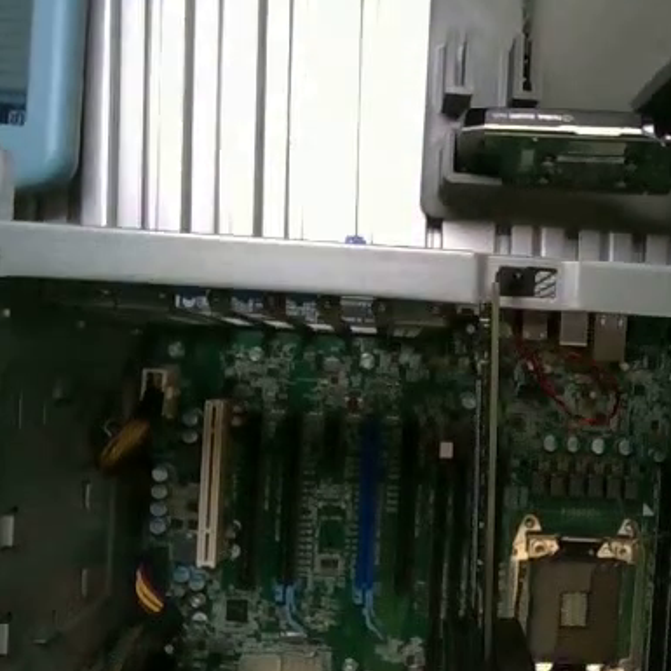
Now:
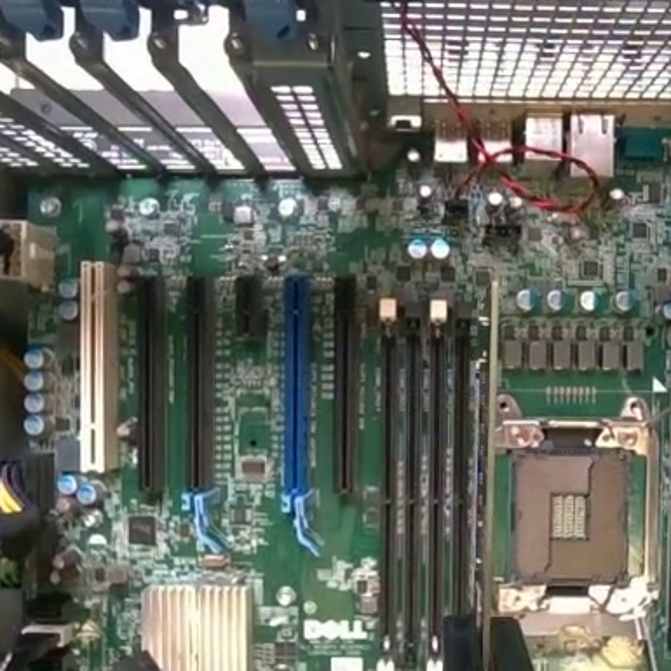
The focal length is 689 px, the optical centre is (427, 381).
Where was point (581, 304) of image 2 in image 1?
[592, 448]
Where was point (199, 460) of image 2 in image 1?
[289, 558]
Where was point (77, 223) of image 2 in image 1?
[197, 363]
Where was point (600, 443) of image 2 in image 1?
[600, 554]
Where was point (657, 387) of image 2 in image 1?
[646, 512]
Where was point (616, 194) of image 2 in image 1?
[623, 366]
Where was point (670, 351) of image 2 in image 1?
[657, 484]
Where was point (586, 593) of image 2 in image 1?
[584, 669]
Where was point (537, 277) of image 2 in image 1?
[559, 424]
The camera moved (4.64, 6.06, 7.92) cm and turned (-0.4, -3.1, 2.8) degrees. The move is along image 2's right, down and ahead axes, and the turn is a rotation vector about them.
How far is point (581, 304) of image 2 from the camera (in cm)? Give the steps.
In image 1: (592, 448)
Lens distortion: small
Without the rotation = (592, 448) rotated by (0.4, 3.1, -2.8) degrees = (635, 435)
Disparity in y = 435 − 304 = 131 px
Pixels from centre = 435 − 381 = 54 px
Depth = (focal length × move down − pixels from centre × move ahead) / disparity = (689 × 6.06 − 54 × 7.92) / 131 = (4175.34 − 427.68) / 131 = 3747.66 / 131 = 28.6 cm
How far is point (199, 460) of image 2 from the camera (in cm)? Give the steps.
In image 1: (289, 558)
Lens distortion: small
Without the rotation = (289, 558) rotated by (0.4, 3.1, -2.8) degrees = (336, 557)
Disparity in x = 336 − 199 = 137 px
Pixels from centre = 336 − 427 = -91 px
Depth = (focal length × move right − pixels from centre × move ahead) / disparity = (689 × 4.64 − (-91) × 7.92) / 137 = (3196.96 − (-720.72)) / 137 = 3917.68 / 137 = 28.6 cm
